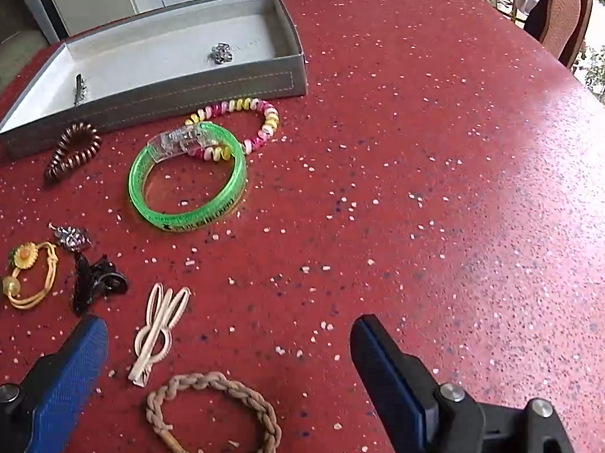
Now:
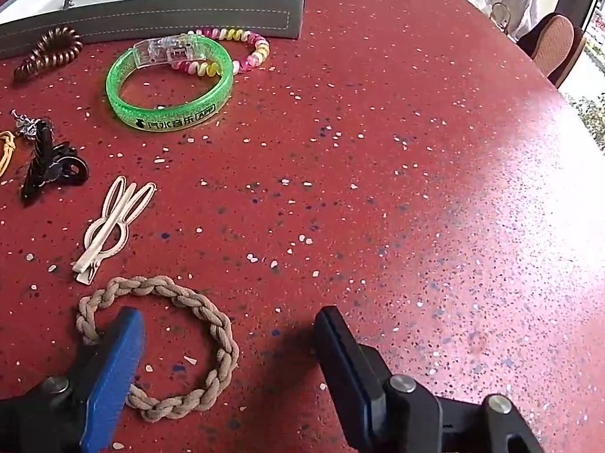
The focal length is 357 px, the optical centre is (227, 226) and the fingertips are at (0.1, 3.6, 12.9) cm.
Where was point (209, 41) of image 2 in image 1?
[218, 126]
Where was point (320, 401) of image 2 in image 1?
out of view
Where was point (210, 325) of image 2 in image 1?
[256, 413]
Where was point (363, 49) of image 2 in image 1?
[372, 91]
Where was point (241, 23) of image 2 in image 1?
[247, 91]
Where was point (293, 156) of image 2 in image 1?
[312, 240]
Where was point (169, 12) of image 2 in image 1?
[176, 94]
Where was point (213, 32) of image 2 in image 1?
[222, 106]
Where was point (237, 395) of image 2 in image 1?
out of view
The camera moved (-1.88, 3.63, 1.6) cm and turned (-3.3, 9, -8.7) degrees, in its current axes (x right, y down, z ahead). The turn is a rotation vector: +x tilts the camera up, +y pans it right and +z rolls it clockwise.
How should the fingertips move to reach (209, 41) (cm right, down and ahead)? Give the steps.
Same point in image 1: (218, 126)
Lens distortion: too large to triangulate
Depth ≈ 19.7 cm
Right of the camera ≈ -1.1 cm
Down from the camera ≈ -11.3 cm
From the fingertips = (right, down, depth) − fingertips = (-1.1, -11.3, 19.7) − (0.1, 3.6, 12.9) = (-1.2, -14.9, 6.8) cm
Between the fingers? no
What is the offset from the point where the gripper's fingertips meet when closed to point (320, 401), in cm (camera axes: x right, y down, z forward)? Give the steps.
Same point in image 1: out of view, so can't triangulate
Depth ≈ 11.1 cm
Right of the camera ≈ 3.3 cm
Down from the camera ≈ 6.1 cm
From the fingertips = (right, down, depth) − fingertips = (3.3, 6.1, 11.1) − (0.1, 3.6, 12.9) = (3.2, 2.5, -1.8) cm
Between the fingers? no
